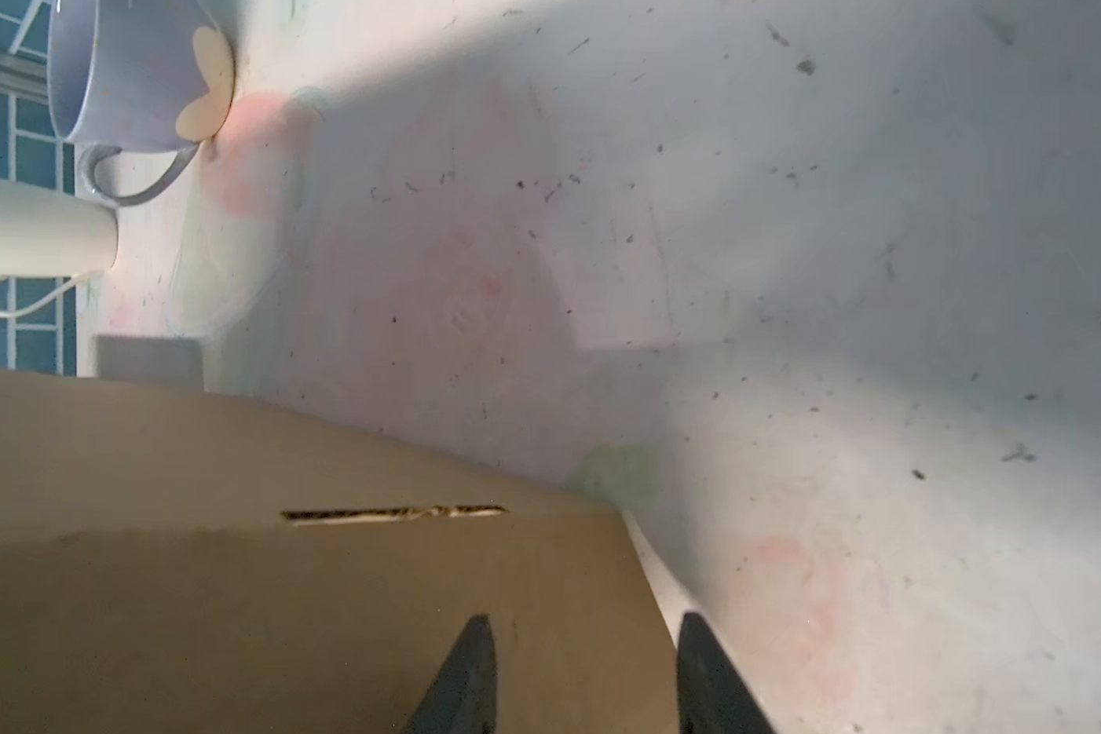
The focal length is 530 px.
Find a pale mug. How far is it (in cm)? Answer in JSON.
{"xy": [137, 50], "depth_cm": 30.8}
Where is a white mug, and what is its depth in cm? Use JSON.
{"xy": [23, 230], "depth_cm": 46.5}
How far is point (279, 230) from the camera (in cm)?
32.8
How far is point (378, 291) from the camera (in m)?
0.27
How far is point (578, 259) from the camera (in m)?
0.20
